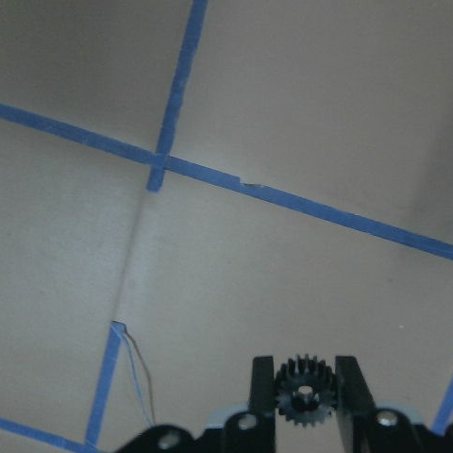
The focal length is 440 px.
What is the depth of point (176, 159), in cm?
29.4
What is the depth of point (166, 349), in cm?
32.4
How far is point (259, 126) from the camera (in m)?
0.286
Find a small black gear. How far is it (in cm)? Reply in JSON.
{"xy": [306, 398], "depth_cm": 13.5}
